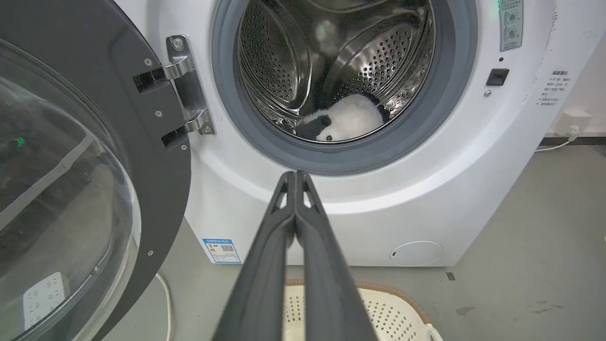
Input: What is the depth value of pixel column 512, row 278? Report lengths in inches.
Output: about 22.4 in
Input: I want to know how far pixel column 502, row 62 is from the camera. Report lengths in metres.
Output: about 0.291 m
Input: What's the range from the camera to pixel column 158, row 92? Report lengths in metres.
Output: about 0.280 m
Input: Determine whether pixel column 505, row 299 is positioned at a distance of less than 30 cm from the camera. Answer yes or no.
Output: no
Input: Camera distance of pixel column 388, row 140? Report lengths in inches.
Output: about 15.7 in
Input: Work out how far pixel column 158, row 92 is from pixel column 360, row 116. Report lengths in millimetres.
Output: about 354 mm
